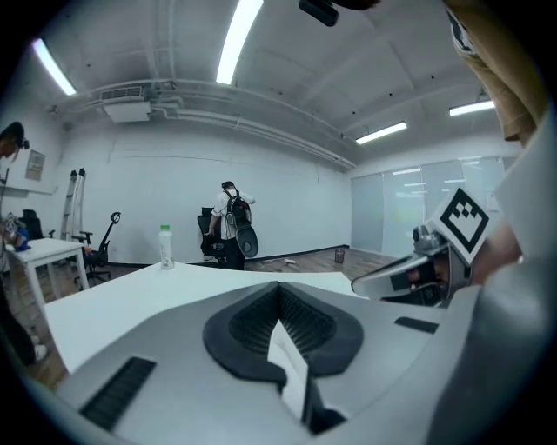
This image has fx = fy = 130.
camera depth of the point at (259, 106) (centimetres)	217.1
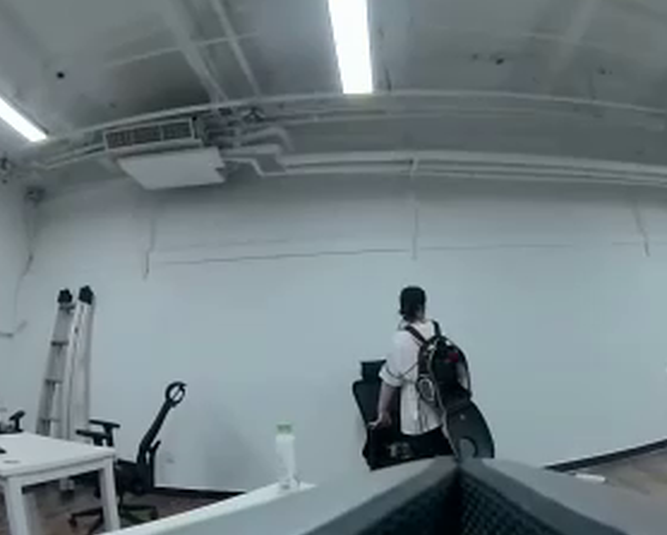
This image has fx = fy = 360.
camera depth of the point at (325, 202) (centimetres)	351.2
